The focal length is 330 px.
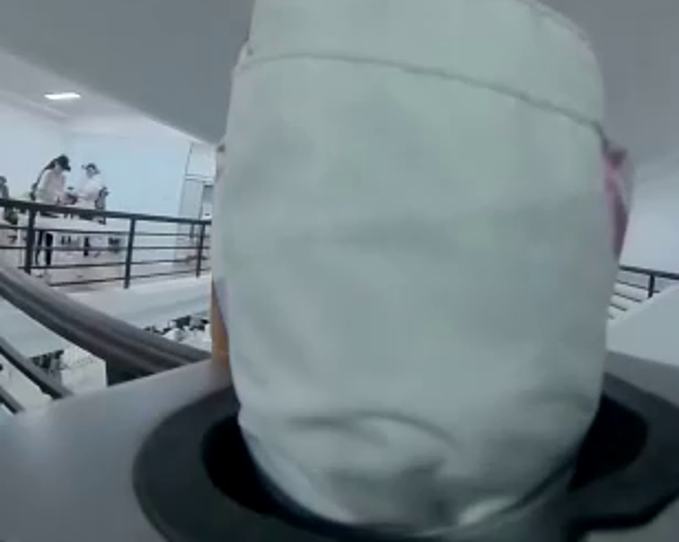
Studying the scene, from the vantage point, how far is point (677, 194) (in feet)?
8.211

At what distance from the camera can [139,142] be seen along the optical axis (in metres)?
5.161

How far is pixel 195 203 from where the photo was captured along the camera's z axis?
227.43 inches

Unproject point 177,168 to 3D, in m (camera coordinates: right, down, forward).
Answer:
(-2.882, -1.637, 5.577)

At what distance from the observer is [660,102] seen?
6.821ft

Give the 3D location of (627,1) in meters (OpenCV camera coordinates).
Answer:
(2.490, -2.297, 1.568)

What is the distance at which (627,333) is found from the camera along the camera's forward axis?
1.622m

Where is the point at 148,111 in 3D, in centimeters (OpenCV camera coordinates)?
(-242.9, -178.5, 366.1)

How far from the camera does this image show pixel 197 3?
300.0 centimetres

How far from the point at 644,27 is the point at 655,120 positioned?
103.5 cm

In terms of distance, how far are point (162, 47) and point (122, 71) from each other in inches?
20.62

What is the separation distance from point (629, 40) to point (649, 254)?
8.741ft

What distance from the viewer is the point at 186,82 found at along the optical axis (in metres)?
3.726

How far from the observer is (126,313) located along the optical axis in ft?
12.116

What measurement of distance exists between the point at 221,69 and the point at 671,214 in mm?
6010

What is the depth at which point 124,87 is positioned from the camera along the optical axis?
323.8 cm
